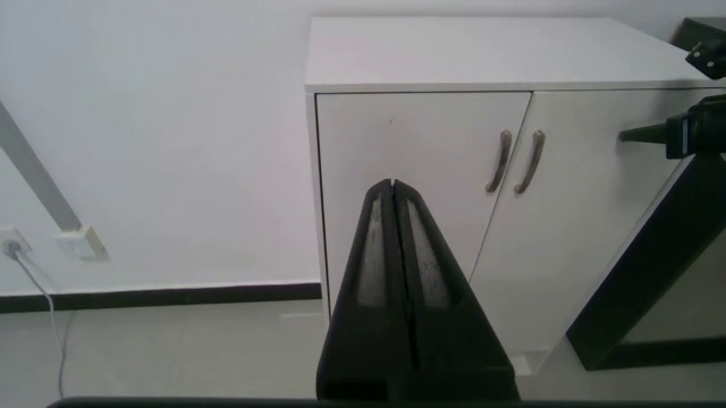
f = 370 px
<question>What's the camera depth reading for pixel (703, 367)? Measure in cm.</question>
<answer>94.2 centimeters</answer>
<question>Pixel (302, 179) further away than pixel (303, 64)?</question>
<answer>yes</answer>
<question>From the camera, how far is pixel (344, 213)? Measure in cm.</question>
<answer>47.9 centimeters</answer>
<question>So how far is pixel (302, 179) from pixel (507, 59)? Measure in cm.</question>
<answer>44.7 centimeters</answer>
<question>Checking: how far is pixel (507, 59) from my camera right now? Measure in cm.</question>
<answer>43.6 centimeters</answer>
